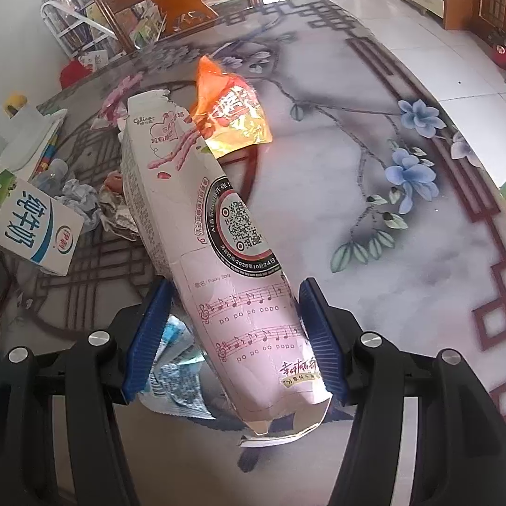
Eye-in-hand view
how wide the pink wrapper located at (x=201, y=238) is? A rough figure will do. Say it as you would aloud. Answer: Thirty-nine millimetres.
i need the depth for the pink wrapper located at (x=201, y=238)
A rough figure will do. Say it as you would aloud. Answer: One hundred fifteen millimetres.
